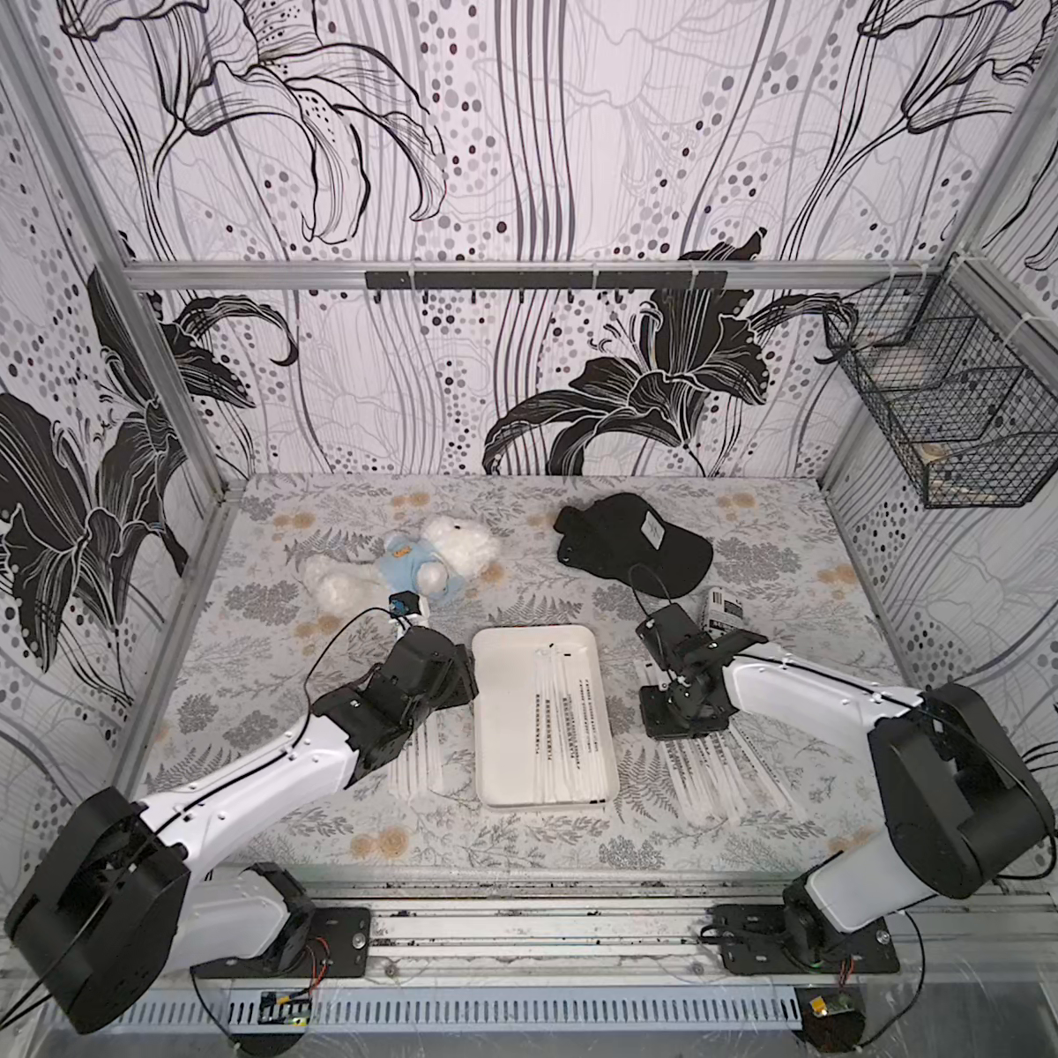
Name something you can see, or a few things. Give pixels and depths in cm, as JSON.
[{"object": "black baseball cap", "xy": [622, 538], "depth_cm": 107.4}, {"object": "white slotted cable duct", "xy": [688, 1011], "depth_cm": 71.2}]
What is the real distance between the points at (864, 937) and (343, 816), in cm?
64.7
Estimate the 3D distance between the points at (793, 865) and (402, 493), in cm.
85.4
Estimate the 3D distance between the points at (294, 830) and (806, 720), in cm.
64.0
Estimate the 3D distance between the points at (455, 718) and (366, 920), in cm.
27.7
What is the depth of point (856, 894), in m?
0.59
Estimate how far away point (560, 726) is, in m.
0.92
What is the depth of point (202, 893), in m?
0.55
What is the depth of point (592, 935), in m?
0.76
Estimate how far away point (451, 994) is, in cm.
72.5
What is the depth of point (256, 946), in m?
0.62
